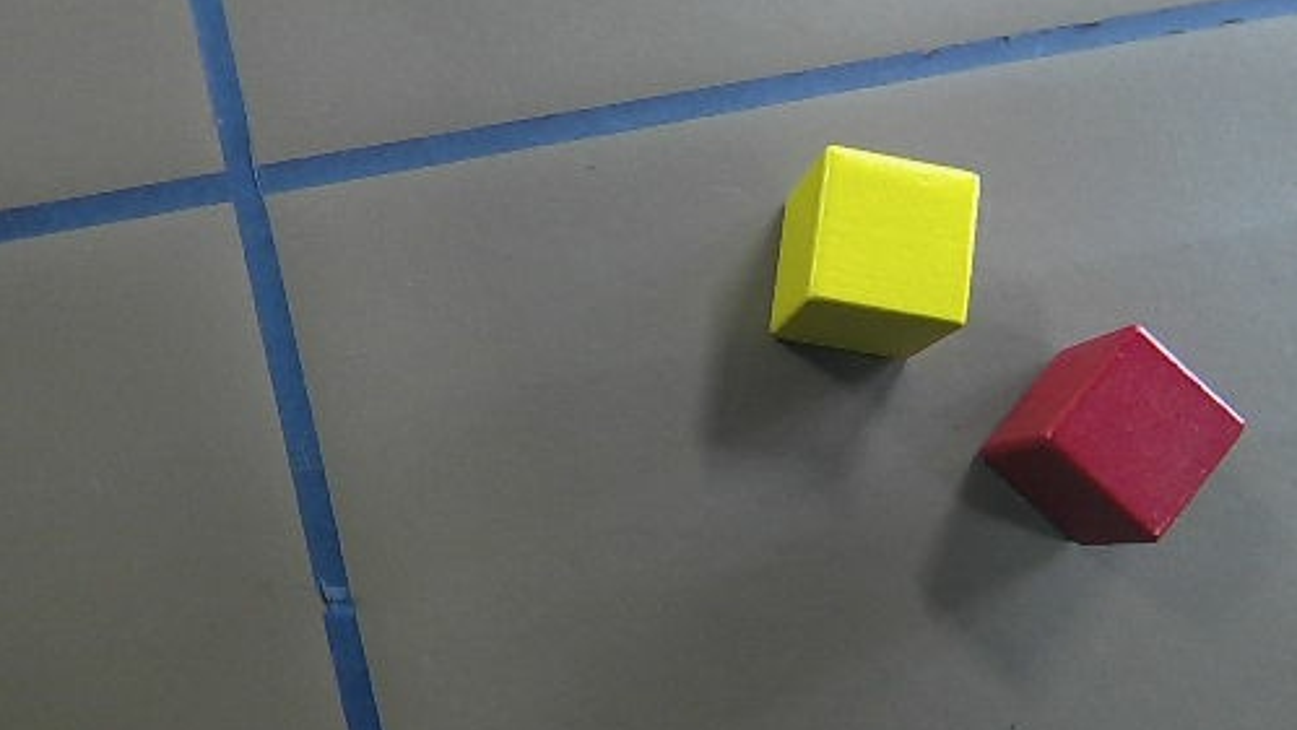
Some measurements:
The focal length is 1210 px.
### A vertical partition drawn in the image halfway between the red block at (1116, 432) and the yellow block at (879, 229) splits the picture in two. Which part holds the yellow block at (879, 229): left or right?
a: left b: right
a

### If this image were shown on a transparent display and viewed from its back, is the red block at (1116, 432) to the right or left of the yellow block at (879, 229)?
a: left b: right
a

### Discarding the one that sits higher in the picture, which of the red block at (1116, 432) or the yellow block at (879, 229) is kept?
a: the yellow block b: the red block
b

